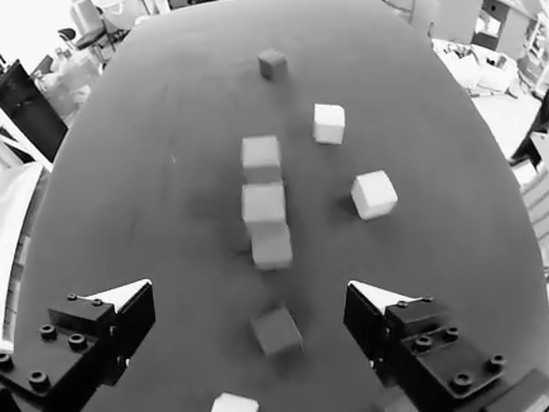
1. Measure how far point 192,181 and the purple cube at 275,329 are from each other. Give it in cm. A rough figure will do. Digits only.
18
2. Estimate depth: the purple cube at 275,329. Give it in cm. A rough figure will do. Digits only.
18
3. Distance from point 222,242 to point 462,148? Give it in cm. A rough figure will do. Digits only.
32
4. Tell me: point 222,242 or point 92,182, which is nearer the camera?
point 222,242
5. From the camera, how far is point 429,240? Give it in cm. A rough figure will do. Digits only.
24
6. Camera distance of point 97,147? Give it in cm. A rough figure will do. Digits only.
32
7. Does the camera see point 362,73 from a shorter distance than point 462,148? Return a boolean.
false
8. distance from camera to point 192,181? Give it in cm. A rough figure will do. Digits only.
28
